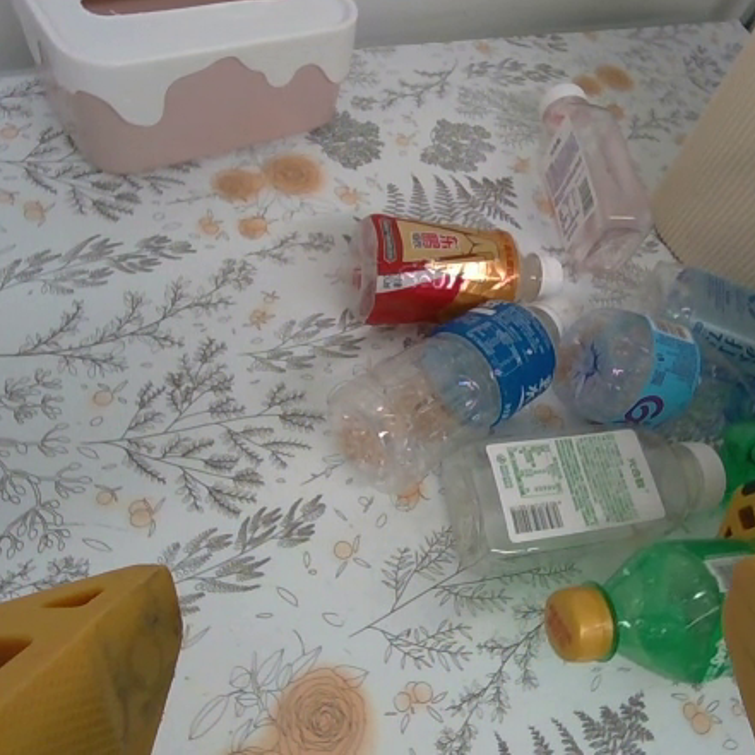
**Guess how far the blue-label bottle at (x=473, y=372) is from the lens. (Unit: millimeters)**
roughly 356 mm

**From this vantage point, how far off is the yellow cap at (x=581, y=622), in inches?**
roughly 11.4 in

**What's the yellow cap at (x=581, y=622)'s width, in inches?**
roughly 1.3 in

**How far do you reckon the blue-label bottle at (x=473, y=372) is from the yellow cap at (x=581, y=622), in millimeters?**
roughly 132 mm

